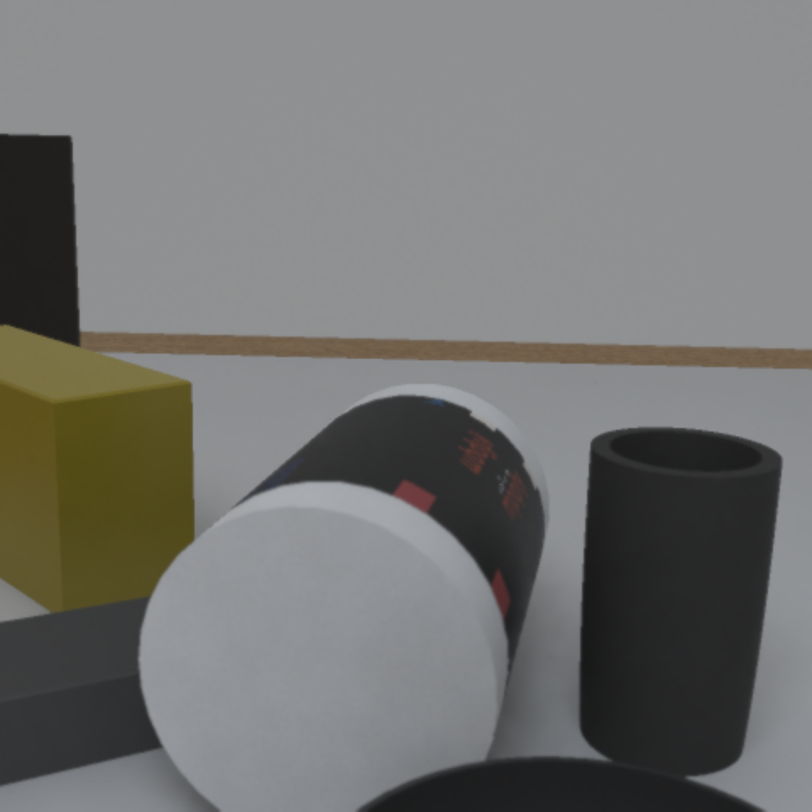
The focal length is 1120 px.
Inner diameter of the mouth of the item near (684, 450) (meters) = 0.03
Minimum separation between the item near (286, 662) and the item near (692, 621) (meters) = 0.01
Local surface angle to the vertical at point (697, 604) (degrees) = 1
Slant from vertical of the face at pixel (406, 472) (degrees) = 74
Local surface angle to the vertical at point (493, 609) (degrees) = 23
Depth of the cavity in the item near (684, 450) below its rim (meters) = 0.06
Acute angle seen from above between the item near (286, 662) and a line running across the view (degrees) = 78
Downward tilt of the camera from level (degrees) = 13
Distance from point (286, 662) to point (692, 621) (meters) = 0.08
